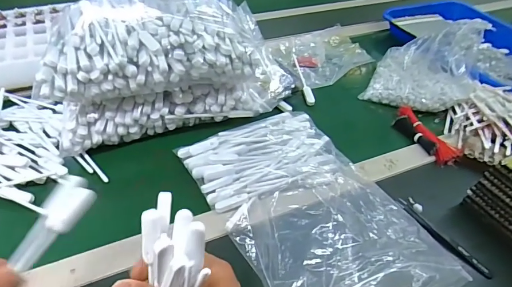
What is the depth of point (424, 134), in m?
0.576
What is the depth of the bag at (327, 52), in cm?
75.8
